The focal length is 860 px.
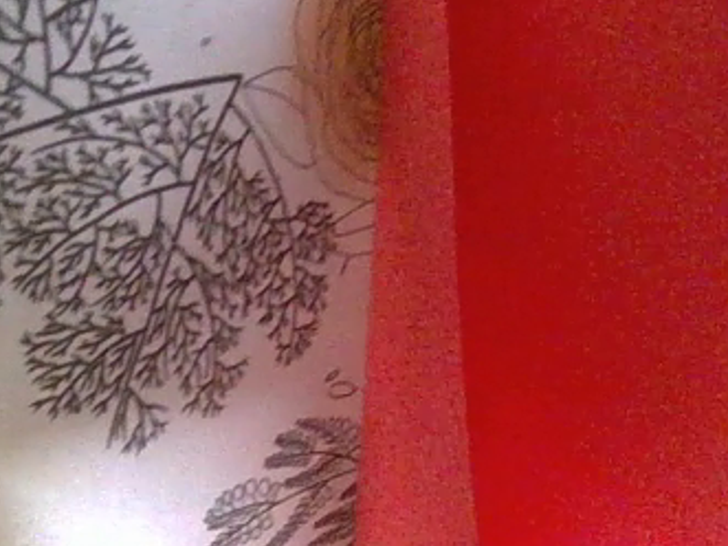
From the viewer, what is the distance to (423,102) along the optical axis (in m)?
0.113

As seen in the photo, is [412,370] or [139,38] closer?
[139,38]

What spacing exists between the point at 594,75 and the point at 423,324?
39 millimetres

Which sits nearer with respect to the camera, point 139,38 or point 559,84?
point 139,38

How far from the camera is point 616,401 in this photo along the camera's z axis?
0.409 ft

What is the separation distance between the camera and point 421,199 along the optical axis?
0.115 m

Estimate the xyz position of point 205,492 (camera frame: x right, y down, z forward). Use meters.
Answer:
(-0.022, 0.030, 0.114)

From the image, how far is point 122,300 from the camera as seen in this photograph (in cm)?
9.9

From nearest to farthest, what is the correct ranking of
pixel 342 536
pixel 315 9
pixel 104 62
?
pixel 104 62
pixel 315 9
pixel 342 536

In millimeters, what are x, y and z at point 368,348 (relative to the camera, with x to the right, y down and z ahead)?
(0, 12, 132)

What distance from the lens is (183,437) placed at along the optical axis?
0.109 metres

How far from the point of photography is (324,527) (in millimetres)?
133

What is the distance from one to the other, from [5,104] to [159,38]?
2.1cm

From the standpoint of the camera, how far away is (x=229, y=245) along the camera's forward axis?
0.360 feet

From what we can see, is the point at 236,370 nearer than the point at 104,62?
No

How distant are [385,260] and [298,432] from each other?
0.092 ft

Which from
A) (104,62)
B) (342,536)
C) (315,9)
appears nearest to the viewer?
(104,62)

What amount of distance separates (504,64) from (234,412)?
0.194ft

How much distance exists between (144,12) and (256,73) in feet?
0.058

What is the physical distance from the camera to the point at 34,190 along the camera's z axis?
0.291 feet

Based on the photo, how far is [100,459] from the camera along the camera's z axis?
10.0 centimetres

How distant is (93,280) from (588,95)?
0.069m

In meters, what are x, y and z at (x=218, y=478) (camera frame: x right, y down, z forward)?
(-0.020, 0.028, 0.115)
